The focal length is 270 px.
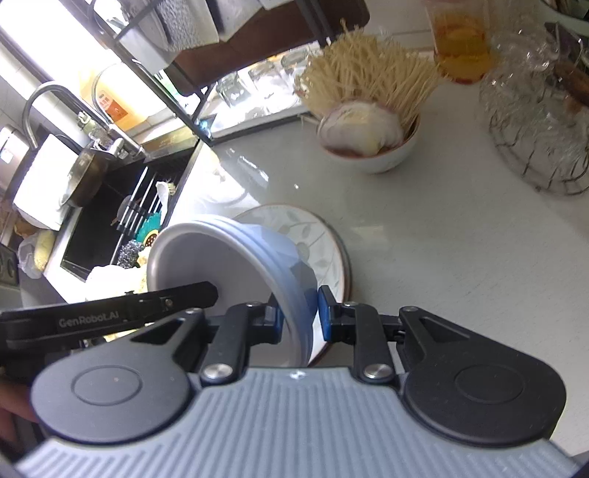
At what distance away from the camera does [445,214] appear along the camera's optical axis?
0.838 ft

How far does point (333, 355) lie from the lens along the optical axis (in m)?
0.240

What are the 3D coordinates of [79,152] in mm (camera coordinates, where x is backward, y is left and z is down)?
(-873, 956, -326)

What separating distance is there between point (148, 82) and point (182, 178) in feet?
0.669

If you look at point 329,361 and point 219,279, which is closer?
point 219,279

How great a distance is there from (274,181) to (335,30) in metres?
0.248

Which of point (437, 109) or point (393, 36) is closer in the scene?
point (437, 109)

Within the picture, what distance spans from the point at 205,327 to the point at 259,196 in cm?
30.4

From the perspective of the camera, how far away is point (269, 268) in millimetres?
110

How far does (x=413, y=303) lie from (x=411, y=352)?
181 millimetres

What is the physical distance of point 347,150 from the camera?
0.261m

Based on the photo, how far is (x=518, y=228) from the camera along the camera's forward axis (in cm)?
21.0

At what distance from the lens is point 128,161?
725 mm

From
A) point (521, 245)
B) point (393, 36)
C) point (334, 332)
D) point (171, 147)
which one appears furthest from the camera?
point (171, 147)

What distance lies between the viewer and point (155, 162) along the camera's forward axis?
64.1cm

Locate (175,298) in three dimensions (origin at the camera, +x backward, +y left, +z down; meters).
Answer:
(-0.151, 0.076, 0.044)

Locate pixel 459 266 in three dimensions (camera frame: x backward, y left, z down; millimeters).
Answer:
(-226, -155, 38)

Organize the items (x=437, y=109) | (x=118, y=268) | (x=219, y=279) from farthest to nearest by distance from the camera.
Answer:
(x=118, y=268) > (x=437, y=109) > (x=219, y=279)

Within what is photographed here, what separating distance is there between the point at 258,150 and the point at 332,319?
37.8 cm

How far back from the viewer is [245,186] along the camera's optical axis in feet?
1.324

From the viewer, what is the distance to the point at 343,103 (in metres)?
0.254

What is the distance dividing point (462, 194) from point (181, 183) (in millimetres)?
473
